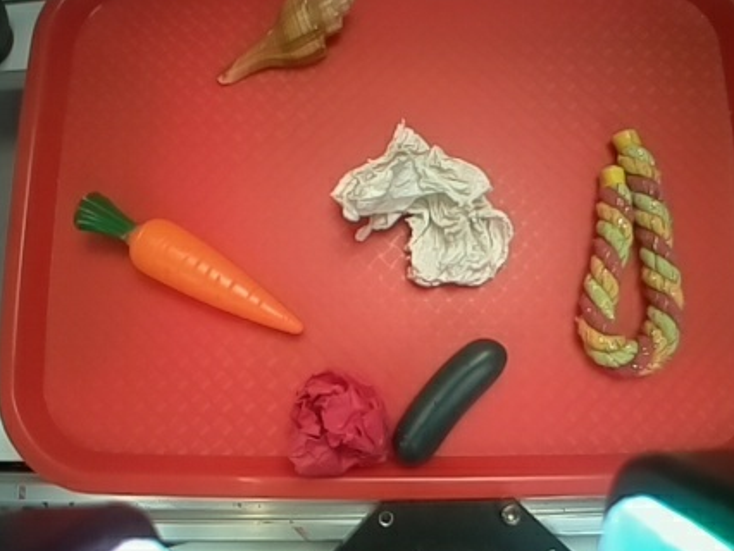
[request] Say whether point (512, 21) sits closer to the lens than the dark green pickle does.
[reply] no
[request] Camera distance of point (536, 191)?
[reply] about 303 mm
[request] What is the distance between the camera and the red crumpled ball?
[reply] about 241 mm
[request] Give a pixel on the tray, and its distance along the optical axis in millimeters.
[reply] (391, 482), 258 mm
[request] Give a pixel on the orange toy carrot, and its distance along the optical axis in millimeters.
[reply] (204, 266), 280 mm
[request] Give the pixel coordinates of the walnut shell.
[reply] I can't see the walnut shell here.
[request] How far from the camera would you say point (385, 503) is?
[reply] about 263 mm
